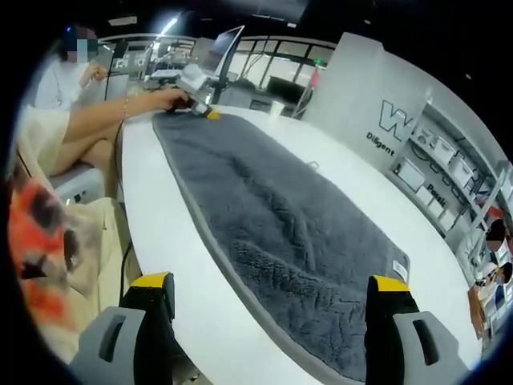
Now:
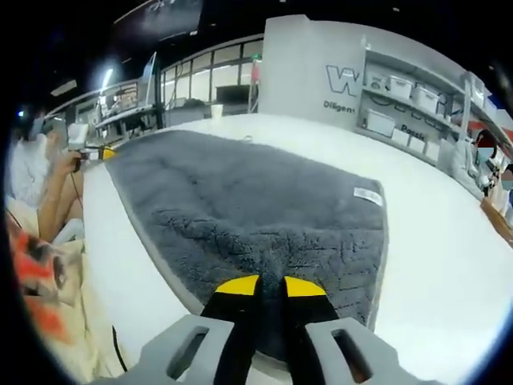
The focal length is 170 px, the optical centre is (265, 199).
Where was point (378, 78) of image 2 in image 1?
[427, 133]
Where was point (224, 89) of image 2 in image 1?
[277, 81]
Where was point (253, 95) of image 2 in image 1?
[305, 99]
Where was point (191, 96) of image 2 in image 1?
[243, 75]
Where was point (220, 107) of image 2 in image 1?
[281, 105]
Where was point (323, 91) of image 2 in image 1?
[371, 123]
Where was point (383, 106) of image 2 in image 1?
[420, 160]
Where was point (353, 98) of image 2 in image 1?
[397, 141]
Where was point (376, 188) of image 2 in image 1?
[405, 263]
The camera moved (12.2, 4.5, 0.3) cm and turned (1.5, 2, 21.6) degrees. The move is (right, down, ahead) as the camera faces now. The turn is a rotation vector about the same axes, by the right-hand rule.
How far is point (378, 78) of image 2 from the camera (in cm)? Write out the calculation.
In image 1: (427, 133)
Lens distortion: too large to triangulate
Depth ≈ 128.9 cm
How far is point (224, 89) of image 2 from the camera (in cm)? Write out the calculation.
In image 1: (277, 81)
Lens distortion: too large to triangulate
Depth ≈ 303.5 cm
